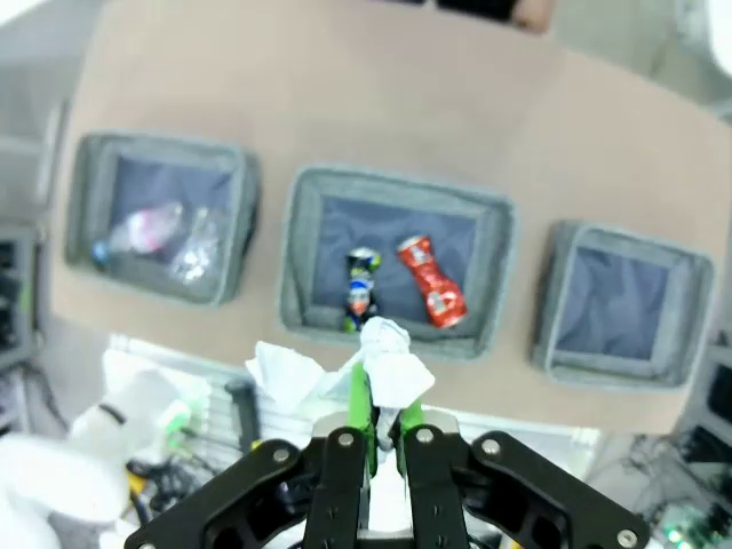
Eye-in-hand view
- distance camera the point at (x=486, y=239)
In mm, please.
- 569 millimeters
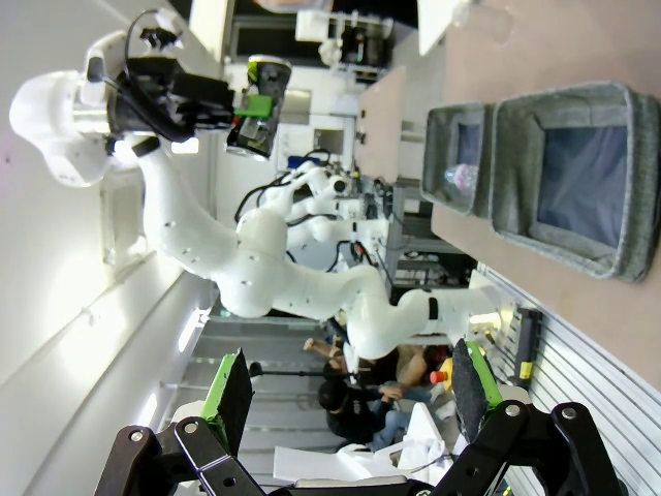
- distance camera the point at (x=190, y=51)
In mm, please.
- 3869 millimeters
